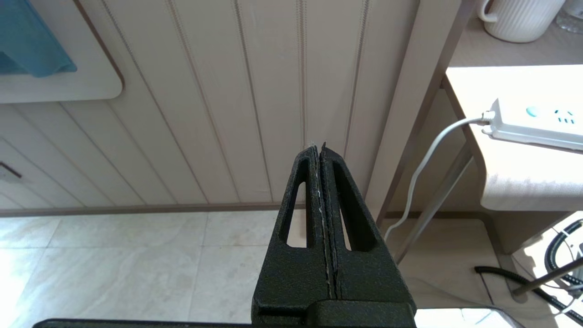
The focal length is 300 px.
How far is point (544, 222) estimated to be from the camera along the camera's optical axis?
2.634 ft

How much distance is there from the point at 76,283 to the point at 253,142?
833mm

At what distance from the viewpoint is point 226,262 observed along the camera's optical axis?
1.02m

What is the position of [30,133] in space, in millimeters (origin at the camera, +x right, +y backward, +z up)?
(-653, -737, 89)

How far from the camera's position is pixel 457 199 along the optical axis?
99.7 cm

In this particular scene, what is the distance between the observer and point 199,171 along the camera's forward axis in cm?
88.0

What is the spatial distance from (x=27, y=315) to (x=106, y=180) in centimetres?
54.8

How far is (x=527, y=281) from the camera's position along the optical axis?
90.1 centimetres

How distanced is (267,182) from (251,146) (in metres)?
0.19

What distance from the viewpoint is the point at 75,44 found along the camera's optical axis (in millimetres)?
522

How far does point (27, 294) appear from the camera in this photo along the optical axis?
3.308 ft

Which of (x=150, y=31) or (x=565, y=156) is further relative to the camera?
(x=150, y=31)

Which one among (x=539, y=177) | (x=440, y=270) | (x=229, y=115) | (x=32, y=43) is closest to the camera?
(x=539, y=177)

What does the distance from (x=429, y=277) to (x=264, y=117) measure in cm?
77.1

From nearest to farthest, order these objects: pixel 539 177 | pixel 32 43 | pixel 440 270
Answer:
pixel 539 177
pixel 32 43
pixel 440 270

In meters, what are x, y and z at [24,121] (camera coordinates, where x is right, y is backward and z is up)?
(-0.634, -0.701, 0.114)

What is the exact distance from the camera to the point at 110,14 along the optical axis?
0.49m

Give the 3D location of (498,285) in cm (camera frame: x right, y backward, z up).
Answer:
(66.4, -93.3, -37.2)

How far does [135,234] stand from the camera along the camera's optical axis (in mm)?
1074

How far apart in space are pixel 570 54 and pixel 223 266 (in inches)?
40.11

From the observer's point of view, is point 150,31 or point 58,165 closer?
point 150,31

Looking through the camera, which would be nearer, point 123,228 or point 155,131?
point 155,131

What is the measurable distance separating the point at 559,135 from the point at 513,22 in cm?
27.1
